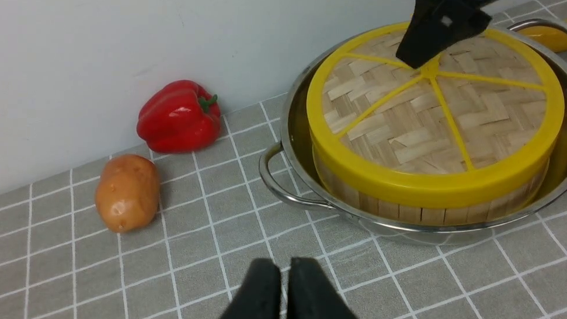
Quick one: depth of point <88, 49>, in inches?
roughly 20.7 in

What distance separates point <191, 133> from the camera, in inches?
roughly 22.3 in

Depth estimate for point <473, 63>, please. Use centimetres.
roughly 49.8 cm

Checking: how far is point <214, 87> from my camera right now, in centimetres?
roughly 61.1 cm

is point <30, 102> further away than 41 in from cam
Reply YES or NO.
NO

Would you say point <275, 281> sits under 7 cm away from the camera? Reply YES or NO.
NO

